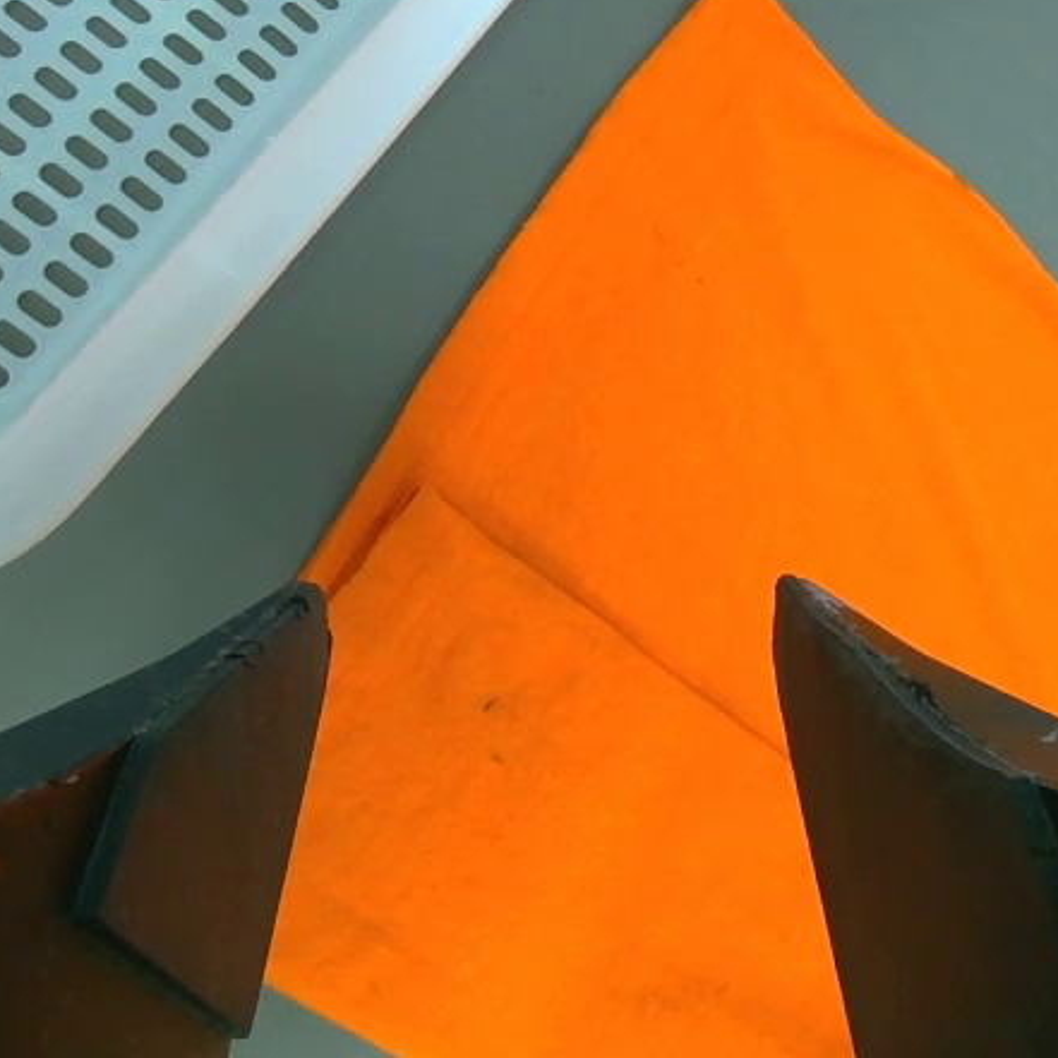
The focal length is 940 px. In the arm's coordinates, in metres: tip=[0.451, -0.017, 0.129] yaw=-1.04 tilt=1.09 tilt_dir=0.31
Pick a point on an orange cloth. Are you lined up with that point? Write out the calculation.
Orange cloth: at (764, 351)
Going straight down, the gripper lands at: (400, 622)
Error right in the picture ≈ 0.112 m
Error up in the picture ≈ 0.085 m
Picture right, in the arm's axes = (cos(yaw), sin(yaw)) = (cos(-1.04), sin(-1.04)) = (0.506, -0.862)
Picture up, in the arm's axes = (-sin(yaw), cos(yaw)) = (0.862, 0.506)
Move = error right · picture right + error up · picture up = 0.112 · (0.506, -0.862) + 0.085 · (0.862, 0.506) = (0.130, -0.054) m
Target = tip + move = (0.451, -0.017) + (0.130, -0.054) = (0.581, -0.071) m
Length of the move = √(0.130² + (-0.054)²) = 0.141 m
Lined up (within 0.02 m)? 0.141 ≥ 0.02, so no
